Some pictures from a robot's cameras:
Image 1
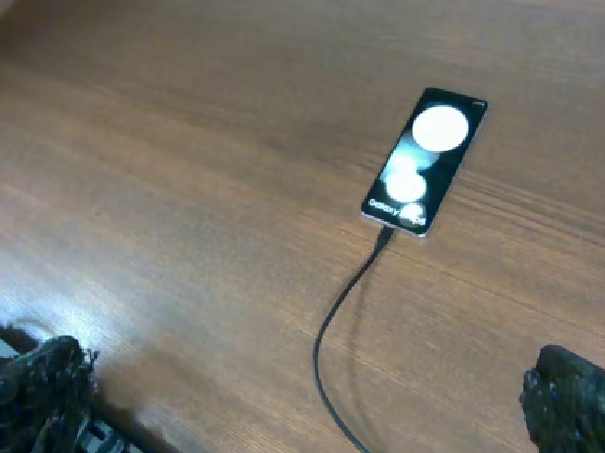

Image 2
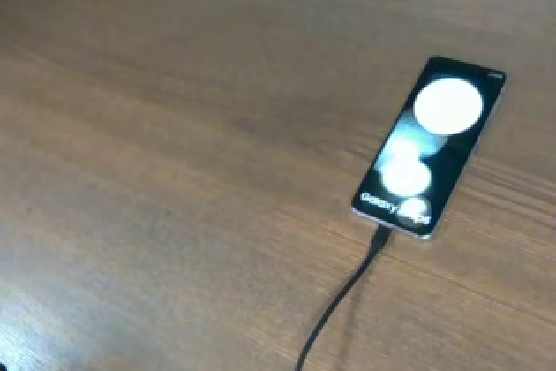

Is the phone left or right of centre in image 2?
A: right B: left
A
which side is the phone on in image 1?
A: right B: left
A
